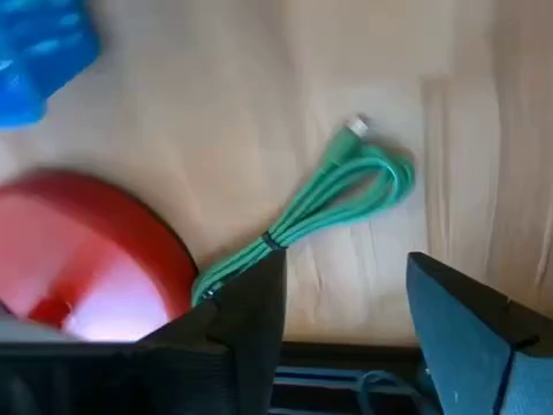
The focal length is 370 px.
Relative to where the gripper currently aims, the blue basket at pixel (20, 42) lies eleven centimetres to the left and seven centimetres up.
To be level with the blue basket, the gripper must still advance four centimetres.
